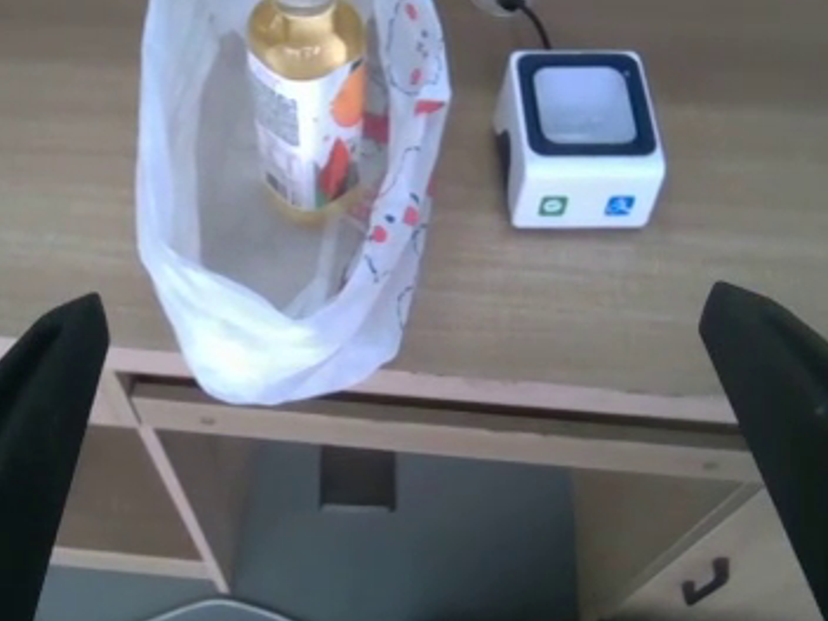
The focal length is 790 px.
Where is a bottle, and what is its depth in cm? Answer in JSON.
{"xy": [306, 29], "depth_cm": 42.0}
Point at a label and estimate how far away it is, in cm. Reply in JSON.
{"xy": [311, 111], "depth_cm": 45.2}
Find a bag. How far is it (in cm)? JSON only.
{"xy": [299, 342], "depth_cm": 40.7}
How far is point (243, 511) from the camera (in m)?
1.115
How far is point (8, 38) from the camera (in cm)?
64.4
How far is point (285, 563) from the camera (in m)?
1.111
